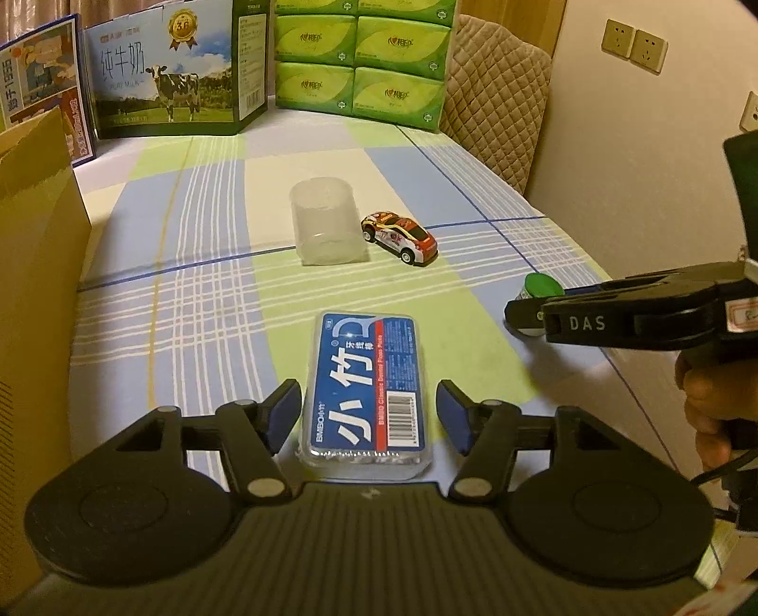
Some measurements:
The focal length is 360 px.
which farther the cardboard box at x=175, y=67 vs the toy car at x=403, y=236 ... cardboard box
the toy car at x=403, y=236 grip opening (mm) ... 29
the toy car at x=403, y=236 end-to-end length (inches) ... 2.5
